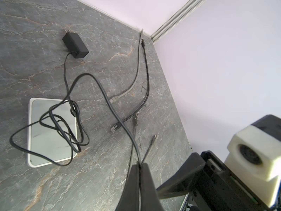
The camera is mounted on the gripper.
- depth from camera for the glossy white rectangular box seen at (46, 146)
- 7.4 in from the camera.
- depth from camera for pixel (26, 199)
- 6.7 in from the camera.
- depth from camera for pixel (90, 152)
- 10.1 in from the camera.
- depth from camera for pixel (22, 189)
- 6.7 in from the camera.
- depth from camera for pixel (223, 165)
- 6.5 in from the camera.
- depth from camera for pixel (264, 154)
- 3.9 in from the camera.
